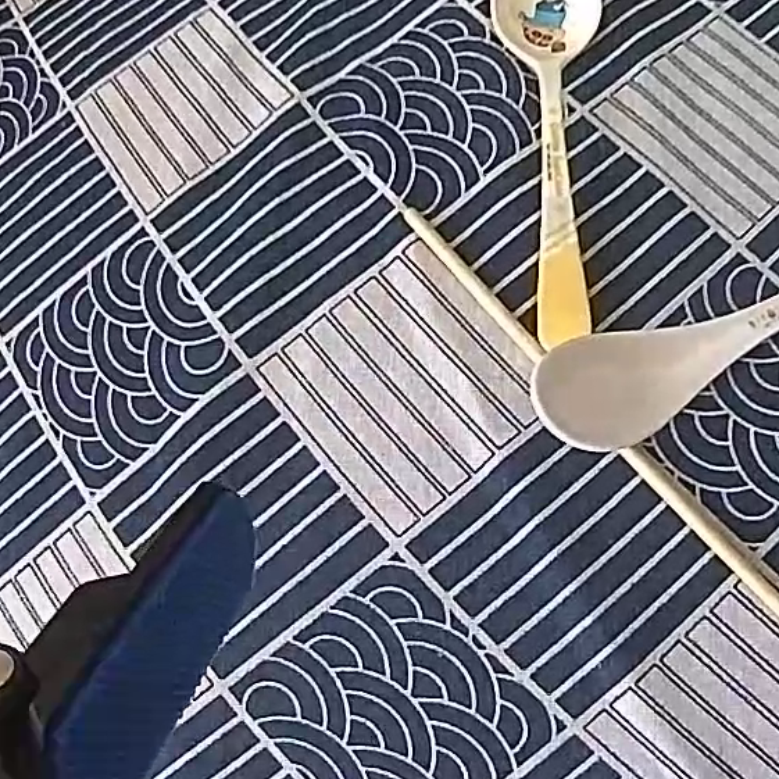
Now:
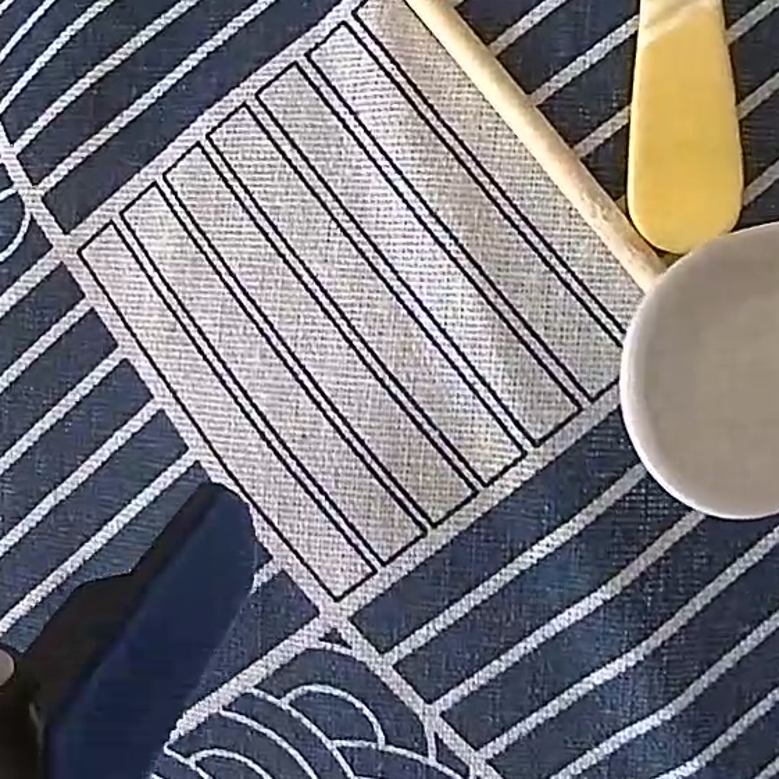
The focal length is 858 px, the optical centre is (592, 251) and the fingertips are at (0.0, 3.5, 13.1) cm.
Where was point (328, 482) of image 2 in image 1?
[395, 475]
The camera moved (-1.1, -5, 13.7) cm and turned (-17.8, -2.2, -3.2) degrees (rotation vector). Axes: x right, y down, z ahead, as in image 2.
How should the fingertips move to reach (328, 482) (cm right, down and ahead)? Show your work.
In image 1: (395, 475)
Lens distortion: noticeable, but triangulation still works here
With the camera's turn undone = (395, 475) rotated by (17.8, 2.2, 3.2) degrees = (430, 193)
Disparity in y = 193 - 482 = -289 px
Pixels from centre = 193 - 251 = -58 px
Depth = (focal length * move down - pixels from centre * move ahead) / disparity = (858 * (-5) - (-58) * 13.7) / (-289) = (-4290 - (-794.6)) / (-289) = -3495.4 / (-289) = 12.1 cm
Right of the camera ≈ -4.0 cm
Down from the camera ≈ 3.5 cm
Offset = (right, down, depth) - fingertips = (-4.0, 3.5, 12.1) - (0.0, 3.5, 13.1) = (-4.0, 0.0, -1.0) cm
Between the fingers? maybe
